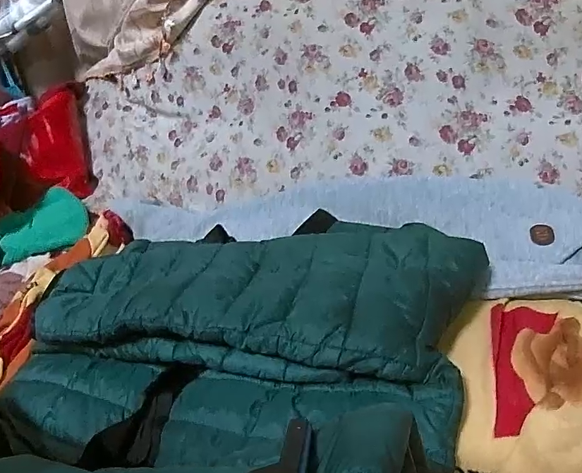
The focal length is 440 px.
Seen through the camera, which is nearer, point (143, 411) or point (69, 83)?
point (143, 411)

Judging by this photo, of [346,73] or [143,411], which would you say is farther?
[346,73]

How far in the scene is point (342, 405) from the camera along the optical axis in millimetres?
271

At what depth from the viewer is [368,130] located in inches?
24.34

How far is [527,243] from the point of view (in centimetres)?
42.4

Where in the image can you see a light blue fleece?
(548, 238)

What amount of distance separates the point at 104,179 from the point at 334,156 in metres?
0.548

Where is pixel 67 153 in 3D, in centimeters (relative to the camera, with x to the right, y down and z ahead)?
(-50.2, -20.6, 88.2)

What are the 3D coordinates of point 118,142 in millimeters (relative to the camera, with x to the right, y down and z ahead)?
(-376, -216, 887)

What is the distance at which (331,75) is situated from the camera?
648 millimetres

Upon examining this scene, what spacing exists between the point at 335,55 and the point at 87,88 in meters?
0.662

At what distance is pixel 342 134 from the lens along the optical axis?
636mm

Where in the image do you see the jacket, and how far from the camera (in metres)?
(265, 302), 0.328 metres

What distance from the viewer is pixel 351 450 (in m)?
0.096

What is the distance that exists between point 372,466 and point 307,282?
0.255m

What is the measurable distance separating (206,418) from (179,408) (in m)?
0.029

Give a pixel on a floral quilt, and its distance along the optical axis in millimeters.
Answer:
(441, 70), 570 millimeters

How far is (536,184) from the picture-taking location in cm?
49.6

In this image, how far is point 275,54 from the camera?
2.286 ft

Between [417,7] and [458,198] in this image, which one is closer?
[458,198]
